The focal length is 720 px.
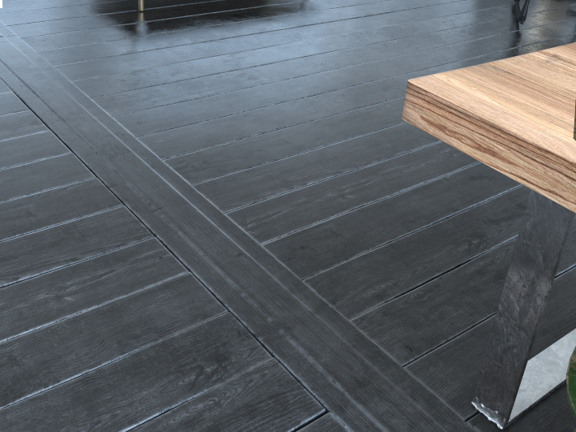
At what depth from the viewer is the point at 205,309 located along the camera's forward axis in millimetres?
1656

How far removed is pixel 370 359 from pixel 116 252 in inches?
26.9

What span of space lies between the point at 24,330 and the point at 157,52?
5.59ft

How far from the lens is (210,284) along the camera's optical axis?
68.0 inches

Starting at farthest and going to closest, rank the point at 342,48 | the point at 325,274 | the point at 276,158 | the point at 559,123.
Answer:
the point at 342,48 > the point at 276,158 > the point at 325,274 > the point at 559,123

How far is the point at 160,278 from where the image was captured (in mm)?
1739

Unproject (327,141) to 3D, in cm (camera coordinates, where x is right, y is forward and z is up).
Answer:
(14, 242, 25)

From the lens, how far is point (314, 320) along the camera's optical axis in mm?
1645

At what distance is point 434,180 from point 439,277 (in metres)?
0.50

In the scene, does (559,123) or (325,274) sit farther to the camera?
(325,274)

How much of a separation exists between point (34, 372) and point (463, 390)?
86 cm

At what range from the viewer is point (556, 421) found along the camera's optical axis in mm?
1460

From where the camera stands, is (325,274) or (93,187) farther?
(93,187)

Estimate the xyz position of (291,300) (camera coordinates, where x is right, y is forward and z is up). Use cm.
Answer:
(1, 170, -19)

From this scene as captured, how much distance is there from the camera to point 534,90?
1.03 meters

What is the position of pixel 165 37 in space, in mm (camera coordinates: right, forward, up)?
(-547, 3142, 794)

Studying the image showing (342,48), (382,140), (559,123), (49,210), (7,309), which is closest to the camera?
(559,123)

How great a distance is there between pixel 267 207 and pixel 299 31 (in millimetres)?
1606

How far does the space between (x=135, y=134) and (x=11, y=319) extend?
2.98ft

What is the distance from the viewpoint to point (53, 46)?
116 inches

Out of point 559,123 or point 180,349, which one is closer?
point 559,123

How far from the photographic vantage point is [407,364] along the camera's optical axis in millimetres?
1566

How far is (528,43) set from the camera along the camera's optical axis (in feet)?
11.6
